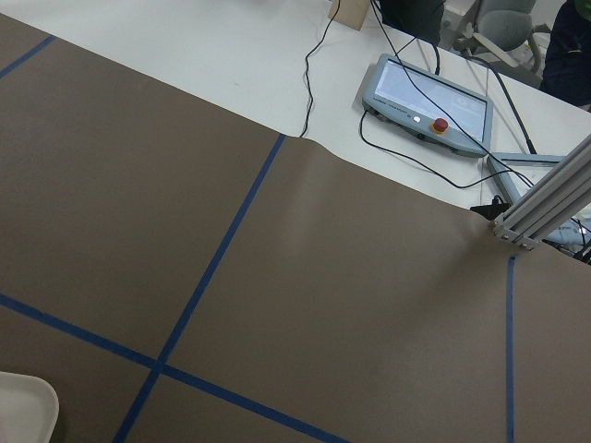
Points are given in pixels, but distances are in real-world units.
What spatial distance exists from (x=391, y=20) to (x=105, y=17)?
2.753ft

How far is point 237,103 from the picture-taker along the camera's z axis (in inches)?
33.54

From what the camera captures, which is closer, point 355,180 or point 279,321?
point 279,321

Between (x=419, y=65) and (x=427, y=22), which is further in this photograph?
(x=427, y=22)

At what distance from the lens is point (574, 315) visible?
62.2 cm

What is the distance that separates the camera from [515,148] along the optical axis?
100.5cm

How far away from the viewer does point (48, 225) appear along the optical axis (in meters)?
0.498

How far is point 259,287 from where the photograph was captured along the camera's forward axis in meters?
0.520

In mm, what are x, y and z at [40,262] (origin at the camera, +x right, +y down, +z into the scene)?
(-281, 42, 471)

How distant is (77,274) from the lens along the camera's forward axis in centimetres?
47.4

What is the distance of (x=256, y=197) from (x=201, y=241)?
0.104 m

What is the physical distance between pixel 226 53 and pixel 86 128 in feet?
1.448

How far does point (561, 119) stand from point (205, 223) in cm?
103.9

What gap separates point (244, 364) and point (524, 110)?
1013 millimetres

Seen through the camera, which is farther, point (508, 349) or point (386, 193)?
point (386, 193)

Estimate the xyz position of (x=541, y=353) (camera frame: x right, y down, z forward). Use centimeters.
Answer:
(32.6, 17.3, 56.9)

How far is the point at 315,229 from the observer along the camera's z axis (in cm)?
59.1

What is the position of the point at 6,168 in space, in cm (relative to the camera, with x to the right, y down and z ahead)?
(-35.6, -6.8, 52.6)

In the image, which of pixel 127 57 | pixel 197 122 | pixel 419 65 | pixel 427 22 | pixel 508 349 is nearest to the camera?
pixel 508 349

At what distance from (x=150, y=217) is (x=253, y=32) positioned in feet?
2.114

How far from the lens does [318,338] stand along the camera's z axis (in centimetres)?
50.2

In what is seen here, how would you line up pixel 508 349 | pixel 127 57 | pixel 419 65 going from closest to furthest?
pixel 508 349
pixel 127 57
pixel 419 65

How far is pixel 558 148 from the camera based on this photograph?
1043 mm
